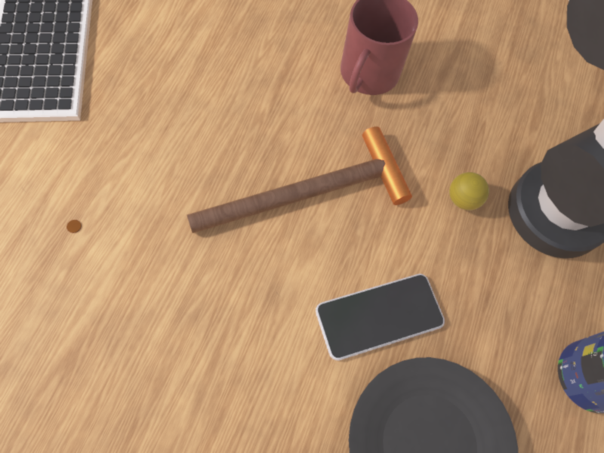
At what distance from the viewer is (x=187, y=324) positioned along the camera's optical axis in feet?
2.155

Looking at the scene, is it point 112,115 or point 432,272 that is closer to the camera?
point 432,272

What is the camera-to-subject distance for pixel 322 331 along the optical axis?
0.656m

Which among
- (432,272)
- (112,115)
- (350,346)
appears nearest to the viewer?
(350,346)

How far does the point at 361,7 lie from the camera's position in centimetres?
74.5

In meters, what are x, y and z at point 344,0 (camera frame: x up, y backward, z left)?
(0.358, -0.867, -0.068)

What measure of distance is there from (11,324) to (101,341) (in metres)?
0.109

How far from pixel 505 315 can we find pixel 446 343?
87 mm

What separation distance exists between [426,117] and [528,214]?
20.1cm

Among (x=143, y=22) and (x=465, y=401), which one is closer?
(x=465, y=401)

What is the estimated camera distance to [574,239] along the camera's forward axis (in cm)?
69.1

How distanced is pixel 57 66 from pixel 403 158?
503 millimetres

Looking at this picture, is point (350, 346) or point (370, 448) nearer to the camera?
point (370, 448)

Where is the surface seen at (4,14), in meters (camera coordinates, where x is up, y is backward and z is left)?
(0.308, -0.796, 0.433)

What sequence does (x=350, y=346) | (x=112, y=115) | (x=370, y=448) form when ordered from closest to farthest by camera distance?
(x=370, y=448) < (x=350, y=346) < (x=112, y=115)

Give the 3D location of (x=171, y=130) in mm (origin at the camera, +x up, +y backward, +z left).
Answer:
(132, -758, 181)

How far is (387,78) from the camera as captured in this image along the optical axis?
2.521ft

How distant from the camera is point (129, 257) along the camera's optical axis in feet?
2.247

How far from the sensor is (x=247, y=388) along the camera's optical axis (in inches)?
24.91

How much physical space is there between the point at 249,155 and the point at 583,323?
1.584 feet

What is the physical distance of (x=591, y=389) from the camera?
59.6 cm

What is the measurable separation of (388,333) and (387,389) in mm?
67

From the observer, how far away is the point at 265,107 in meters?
0.781
